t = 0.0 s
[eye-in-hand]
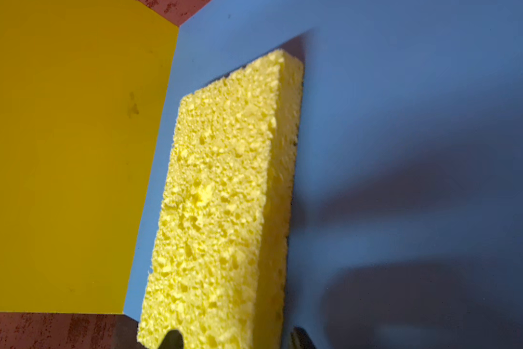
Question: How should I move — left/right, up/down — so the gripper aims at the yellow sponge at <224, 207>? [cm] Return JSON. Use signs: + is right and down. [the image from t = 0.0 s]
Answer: {"right_cm": -0.1, "down_cm": -1.3}

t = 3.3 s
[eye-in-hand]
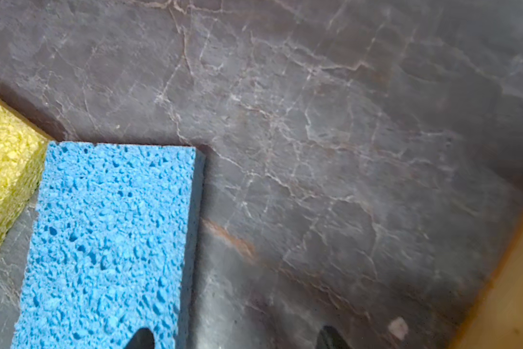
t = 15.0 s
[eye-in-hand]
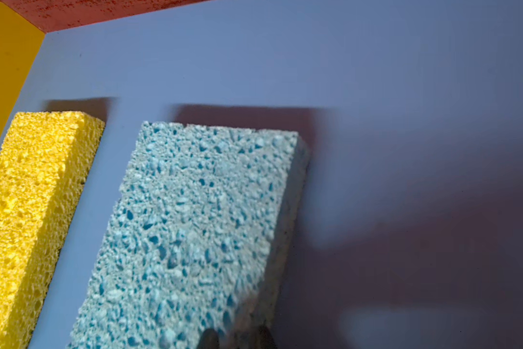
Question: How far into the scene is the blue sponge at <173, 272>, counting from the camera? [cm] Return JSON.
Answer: {"result_cm": 10.9}

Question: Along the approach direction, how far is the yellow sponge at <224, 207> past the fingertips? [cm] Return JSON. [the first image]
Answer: {"result_cm": 4.8}

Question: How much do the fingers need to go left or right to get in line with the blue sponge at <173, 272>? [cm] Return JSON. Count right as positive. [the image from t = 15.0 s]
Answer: {"right_cm": -1.8}

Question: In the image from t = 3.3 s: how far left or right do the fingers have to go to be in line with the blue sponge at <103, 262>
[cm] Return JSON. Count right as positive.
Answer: {"right_cm": -5.4}

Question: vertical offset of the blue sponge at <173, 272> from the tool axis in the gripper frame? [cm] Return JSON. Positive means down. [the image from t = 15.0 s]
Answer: {"down_cm": -0.8}

